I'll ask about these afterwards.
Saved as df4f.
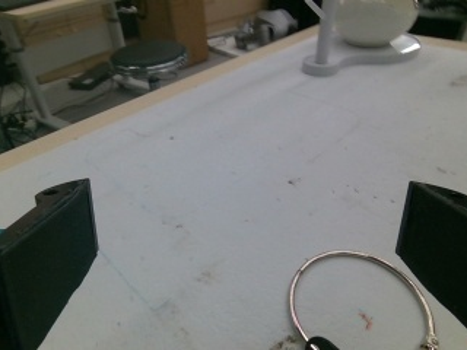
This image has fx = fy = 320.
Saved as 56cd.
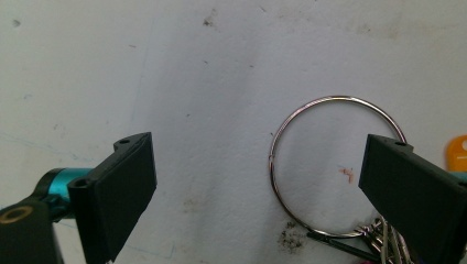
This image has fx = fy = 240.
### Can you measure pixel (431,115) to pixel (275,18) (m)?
0.114 metres

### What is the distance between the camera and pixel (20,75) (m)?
0.187 metres

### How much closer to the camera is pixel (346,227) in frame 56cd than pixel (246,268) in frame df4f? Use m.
0.081 metres

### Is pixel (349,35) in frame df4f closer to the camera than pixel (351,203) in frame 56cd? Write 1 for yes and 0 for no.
0

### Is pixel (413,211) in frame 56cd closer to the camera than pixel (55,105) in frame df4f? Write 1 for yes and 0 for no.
1

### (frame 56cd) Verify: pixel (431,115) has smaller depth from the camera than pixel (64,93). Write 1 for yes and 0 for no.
1

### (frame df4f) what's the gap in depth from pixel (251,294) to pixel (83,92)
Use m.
1.749 metres

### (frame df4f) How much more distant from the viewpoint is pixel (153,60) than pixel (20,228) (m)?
1.106 metres

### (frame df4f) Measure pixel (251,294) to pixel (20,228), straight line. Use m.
0.181 metres

